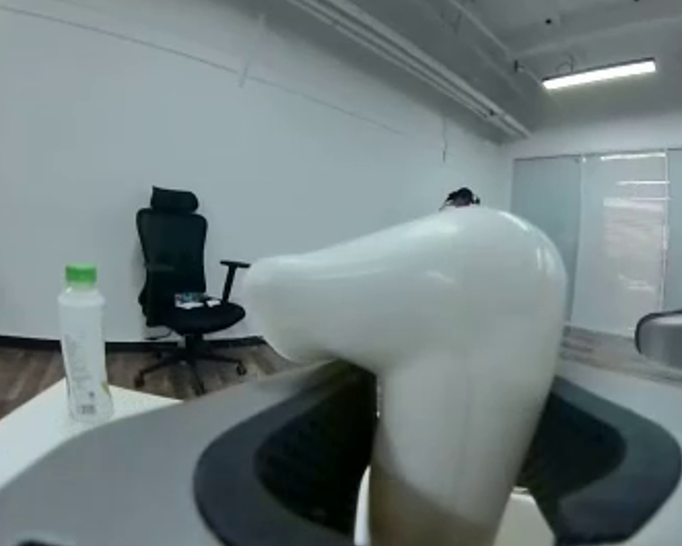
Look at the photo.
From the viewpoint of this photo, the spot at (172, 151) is 81.0 in away.
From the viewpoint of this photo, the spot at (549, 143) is 135.8 in away.
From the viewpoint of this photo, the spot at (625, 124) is 98.3 in away.
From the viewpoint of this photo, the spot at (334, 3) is 73.1 in away.
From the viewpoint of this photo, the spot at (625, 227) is 105.7 in away.
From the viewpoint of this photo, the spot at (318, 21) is 93.3 in away.
